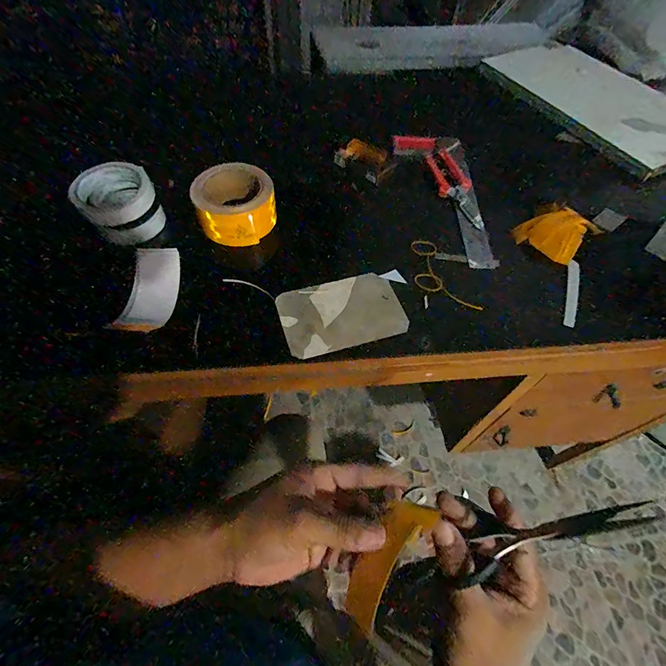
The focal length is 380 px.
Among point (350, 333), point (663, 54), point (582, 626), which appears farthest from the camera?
point (582, 626)

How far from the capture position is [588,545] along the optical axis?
0.989 m

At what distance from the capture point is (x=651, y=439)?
115.4 centimetres

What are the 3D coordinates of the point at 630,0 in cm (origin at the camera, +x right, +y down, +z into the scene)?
(64.6, -72.2, 81.5)

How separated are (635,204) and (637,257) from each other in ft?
0.381

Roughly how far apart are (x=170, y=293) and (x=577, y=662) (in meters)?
1.175

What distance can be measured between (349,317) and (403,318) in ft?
0.223

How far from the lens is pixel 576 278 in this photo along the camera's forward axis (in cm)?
51.2

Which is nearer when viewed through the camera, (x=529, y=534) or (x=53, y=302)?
(x=529, y=534)

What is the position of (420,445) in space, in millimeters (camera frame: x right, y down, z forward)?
(264, 340, 1136)

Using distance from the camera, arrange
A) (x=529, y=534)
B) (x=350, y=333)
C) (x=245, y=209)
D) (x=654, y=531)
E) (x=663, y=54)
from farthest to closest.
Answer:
1. (x=654, y=531)
2. (x=663, y=54)
3. (x=245, y=209)
4. (x=350, y=333)
5. (x=529, y=534)

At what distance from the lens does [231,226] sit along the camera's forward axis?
19.60 inches

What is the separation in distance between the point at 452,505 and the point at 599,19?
1.142m

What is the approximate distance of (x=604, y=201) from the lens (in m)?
0.604

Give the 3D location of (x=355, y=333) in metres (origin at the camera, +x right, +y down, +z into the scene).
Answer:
(0.027, 0.000, 0.450)

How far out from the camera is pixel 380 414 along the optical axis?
1.147m

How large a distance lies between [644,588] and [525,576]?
1045 mm

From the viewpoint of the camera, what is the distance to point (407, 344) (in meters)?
0.447

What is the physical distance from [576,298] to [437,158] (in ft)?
1.032

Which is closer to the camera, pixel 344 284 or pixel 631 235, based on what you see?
pixel 344 284

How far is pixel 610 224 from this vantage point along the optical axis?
579 mm

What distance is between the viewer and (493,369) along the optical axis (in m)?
0.476

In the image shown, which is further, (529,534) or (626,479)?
(626,479)
